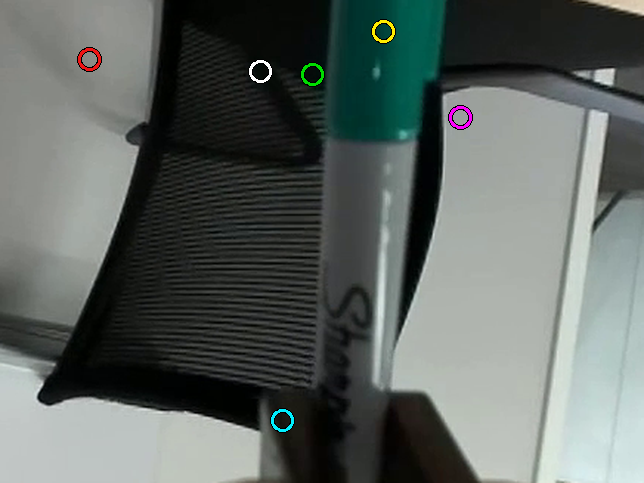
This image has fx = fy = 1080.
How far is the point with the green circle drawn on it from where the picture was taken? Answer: 115.6 centimeters
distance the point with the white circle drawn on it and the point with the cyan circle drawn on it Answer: 105.5 centimeters
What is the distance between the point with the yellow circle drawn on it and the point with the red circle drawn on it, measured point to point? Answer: 119.3 centimeters
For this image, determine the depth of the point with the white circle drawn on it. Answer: 119.0 centimeters
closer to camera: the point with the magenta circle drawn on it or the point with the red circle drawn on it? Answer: The point with the red circle drawn on it
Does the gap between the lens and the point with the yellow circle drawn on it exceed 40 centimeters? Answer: No
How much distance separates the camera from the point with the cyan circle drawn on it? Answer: 15.7 centimeters
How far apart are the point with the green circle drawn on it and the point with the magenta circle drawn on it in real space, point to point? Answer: 72.2 centimeters
